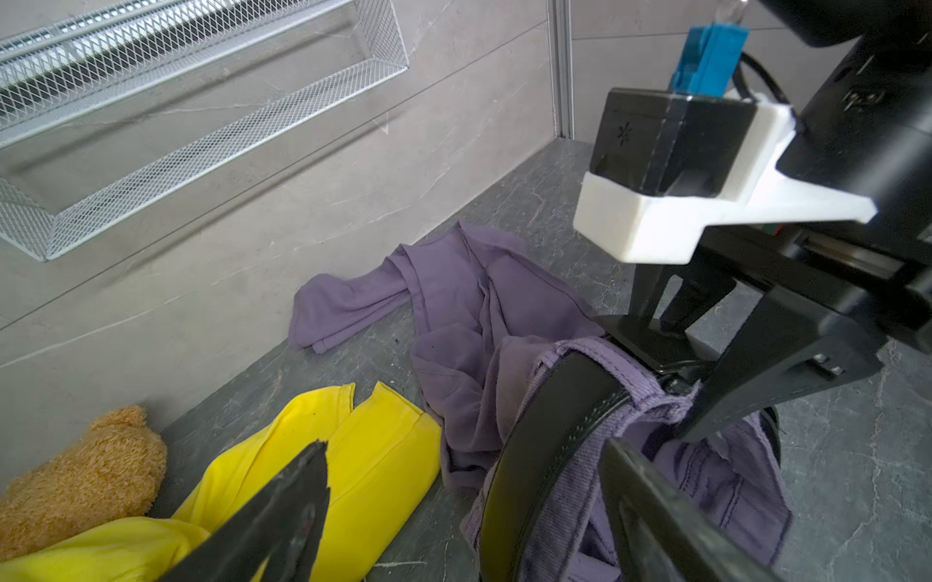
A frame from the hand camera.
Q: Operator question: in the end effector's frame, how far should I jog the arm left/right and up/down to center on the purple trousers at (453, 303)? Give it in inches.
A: Left 0.7 inches, down 7.2 inches
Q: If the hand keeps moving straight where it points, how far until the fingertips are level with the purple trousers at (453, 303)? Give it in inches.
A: Roughly 15.3 inches
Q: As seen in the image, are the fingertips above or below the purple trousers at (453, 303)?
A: Below
